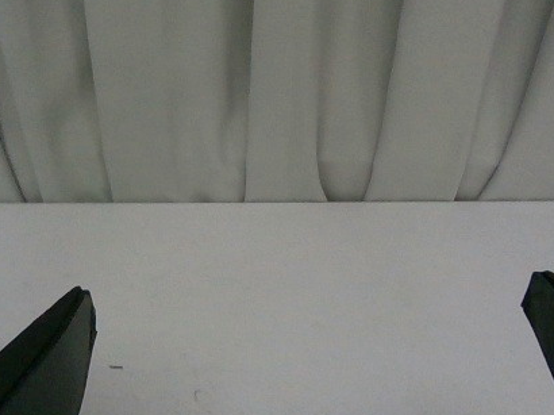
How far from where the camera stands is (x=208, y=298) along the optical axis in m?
0.470

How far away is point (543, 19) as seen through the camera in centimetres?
46.9

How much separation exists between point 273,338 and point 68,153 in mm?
287

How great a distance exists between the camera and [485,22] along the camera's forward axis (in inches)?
17.45

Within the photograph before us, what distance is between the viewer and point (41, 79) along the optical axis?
1.570 ft

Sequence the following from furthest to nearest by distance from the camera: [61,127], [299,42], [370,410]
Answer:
[61,127], [299,42], [370,410]

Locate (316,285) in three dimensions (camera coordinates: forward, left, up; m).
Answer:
(0.488, -0.035, -0.069)

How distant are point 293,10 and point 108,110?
19.7 cm

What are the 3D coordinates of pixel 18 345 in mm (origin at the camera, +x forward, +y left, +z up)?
(83, 40, -21)

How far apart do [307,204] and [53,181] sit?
0.274m

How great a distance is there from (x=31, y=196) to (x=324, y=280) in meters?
0.333

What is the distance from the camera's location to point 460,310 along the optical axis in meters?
0.470

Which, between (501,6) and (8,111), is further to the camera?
(8,111)

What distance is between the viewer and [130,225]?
1.802 ft

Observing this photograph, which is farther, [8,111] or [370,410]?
[8,111]

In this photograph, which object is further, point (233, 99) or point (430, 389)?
point (233, 99)

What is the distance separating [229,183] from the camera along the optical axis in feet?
1.874

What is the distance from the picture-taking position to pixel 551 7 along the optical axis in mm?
462

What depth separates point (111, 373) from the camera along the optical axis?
1.313ft

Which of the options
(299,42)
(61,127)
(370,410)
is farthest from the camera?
(61,127)

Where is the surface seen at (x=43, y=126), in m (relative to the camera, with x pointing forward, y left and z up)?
(0.511, 0.229, 0.079)

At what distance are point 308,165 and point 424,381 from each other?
0.771ft

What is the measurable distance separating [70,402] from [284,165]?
0.468m
